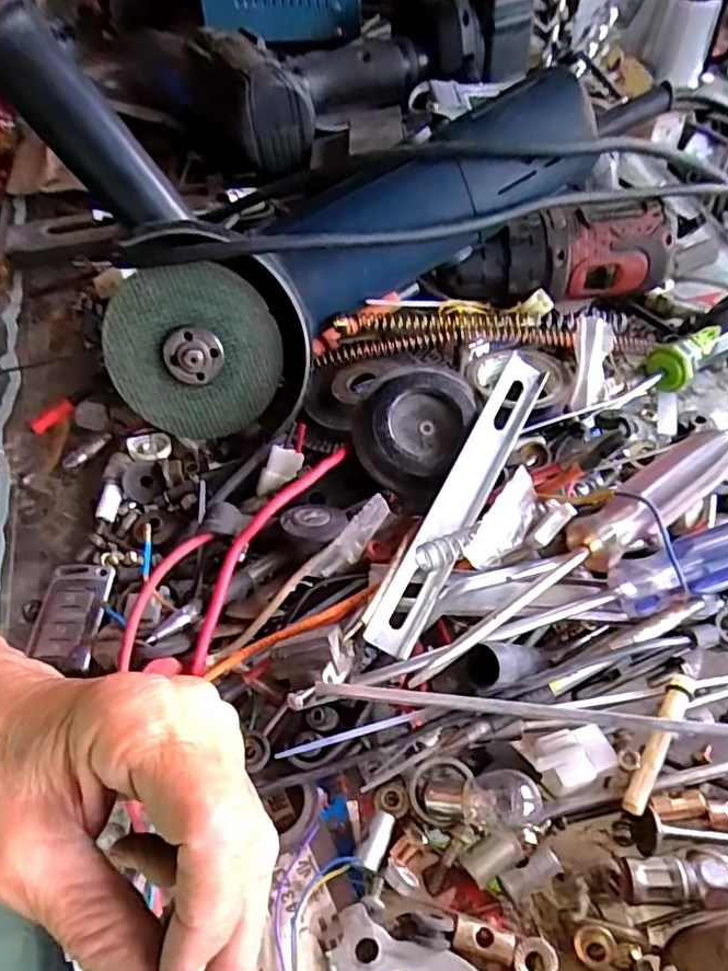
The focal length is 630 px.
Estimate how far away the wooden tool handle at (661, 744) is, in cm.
26.0
